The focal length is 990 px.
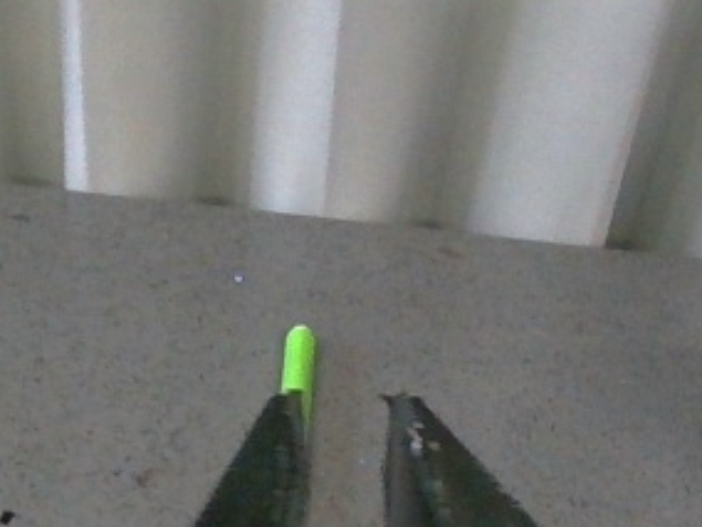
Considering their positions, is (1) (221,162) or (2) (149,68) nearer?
(2) (149,68)

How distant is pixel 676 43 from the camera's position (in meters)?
0.61

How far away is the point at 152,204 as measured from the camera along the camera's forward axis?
667 millimetres

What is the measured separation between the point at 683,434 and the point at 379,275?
0.643 ft

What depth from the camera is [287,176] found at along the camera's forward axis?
66.2 cm

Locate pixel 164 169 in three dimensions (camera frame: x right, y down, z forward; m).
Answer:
(-0.129, -0.065, 0.670)

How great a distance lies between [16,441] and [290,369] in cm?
14.3

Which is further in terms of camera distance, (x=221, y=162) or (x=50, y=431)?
(x=221, y=162)

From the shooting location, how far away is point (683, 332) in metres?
0.61

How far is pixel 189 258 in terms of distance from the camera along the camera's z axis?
0.61 meters

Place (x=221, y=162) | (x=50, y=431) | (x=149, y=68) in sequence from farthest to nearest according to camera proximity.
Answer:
(x=221, y=162), (x=149, y=68), (x=50, y=431)

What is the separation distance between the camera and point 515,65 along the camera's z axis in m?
0.62

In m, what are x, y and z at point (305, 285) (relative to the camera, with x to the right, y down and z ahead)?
(-0.029, 0.013, 0.603)

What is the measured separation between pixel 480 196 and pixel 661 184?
0.403 ft

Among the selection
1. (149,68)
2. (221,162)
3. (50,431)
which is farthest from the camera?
(221,162)

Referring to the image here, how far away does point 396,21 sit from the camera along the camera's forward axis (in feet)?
1.95

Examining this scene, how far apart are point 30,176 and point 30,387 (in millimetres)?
252

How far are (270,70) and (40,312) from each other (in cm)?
21.2

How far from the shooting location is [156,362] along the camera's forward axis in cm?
52.7

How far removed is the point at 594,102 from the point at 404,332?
18.5cm

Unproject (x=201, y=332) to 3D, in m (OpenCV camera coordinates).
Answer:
(-0.085, 0.039, 0.552)

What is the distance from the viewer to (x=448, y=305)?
1.978 ft
